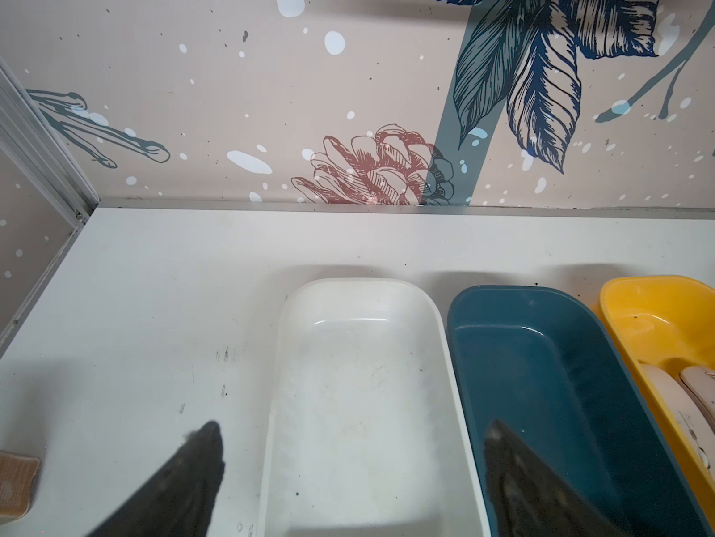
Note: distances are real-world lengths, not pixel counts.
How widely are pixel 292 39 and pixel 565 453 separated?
1.659ft

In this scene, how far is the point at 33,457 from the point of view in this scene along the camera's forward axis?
0.26 metres

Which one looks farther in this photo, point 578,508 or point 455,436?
point 455,436

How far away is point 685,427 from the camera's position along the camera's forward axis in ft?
0.99

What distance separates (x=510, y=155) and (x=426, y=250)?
0.20 meters

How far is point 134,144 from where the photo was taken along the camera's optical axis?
420 millimetres

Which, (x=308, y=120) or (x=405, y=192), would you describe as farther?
(x=405, y=192)

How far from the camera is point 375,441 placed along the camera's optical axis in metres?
0.30

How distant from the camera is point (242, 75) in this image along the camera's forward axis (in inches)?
14.39

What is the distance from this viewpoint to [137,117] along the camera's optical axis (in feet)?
1.29

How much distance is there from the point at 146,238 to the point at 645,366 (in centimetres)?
64.2

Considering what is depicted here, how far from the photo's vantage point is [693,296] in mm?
366

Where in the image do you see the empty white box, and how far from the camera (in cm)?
(356, 371), 33.4 cm

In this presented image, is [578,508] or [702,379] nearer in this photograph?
[578,508]

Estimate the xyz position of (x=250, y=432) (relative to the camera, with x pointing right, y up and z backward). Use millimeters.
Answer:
(-105, -149, -296)

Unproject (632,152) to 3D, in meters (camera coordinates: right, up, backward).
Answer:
(0.435, 0.172, -0.482)

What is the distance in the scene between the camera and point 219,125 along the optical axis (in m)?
0.41

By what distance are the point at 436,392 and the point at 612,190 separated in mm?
500
